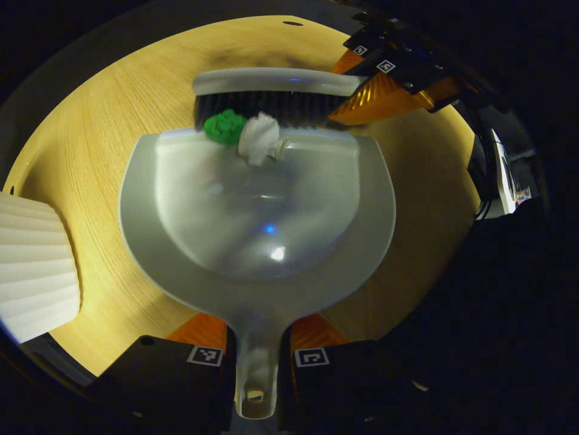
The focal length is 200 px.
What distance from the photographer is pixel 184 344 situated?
0.061 meters

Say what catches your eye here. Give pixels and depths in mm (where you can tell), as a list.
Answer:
- garbage bin [22, 260]
- broom [275, 81]
- dustpan [257, 241]: 144 mm
- green scrap [225, 127]
- white scrap [260, 139]

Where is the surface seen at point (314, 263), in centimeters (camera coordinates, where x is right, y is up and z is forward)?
(2.1, -4.1, 15.0)

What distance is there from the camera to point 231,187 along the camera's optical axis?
14.0cm

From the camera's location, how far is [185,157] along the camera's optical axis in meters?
0.131

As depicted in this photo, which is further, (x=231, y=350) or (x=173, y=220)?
(x=173, y=220)

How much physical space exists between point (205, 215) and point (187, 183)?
0.108ft

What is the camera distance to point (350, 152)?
15.6 cm

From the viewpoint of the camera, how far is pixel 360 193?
6.26 inches

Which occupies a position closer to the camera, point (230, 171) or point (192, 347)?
point (192, 347)

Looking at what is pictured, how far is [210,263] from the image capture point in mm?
136

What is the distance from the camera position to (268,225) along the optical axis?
146mm

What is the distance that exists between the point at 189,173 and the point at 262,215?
0.070 m

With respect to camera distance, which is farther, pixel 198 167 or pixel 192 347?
pixel 198 167

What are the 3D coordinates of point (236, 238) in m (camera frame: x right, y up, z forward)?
(-0.040, -0.018, 0.141)

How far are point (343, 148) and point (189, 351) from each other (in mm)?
188

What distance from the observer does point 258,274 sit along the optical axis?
0.465 feet

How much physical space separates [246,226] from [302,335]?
0.095 m
